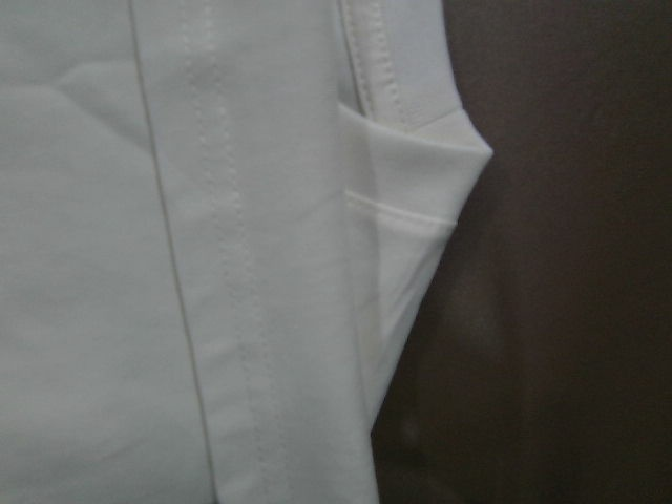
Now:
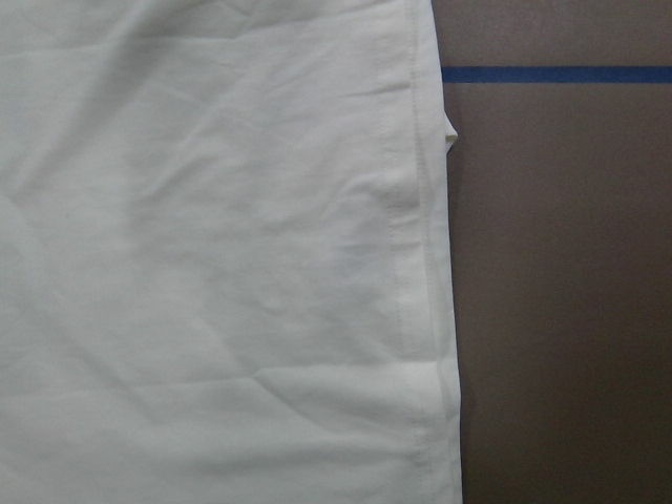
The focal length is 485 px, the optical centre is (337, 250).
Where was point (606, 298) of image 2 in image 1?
out of view
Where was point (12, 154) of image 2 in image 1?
out of view
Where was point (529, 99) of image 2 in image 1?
out of view
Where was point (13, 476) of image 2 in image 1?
out of view
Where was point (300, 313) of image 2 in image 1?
out of view
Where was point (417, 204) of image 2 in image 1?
out of view
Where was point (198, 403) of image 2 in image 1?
out of view
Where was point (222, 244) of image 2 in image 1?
out of view
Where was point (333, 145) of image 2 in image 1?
out of view
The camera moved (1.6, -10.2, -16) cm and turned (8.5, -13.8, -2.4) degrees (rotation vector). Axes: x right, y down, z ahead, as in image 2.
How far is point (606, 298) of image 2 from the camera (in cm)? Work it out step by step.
Match in image 1: out of view, so can't triangulate
Depth by eye ≈ 28.3 cm
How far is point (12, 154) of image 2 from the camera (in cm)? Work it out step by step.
Match in image 1: out of view, so can't triangulate
Depth by eye ≈ 31.6 cm
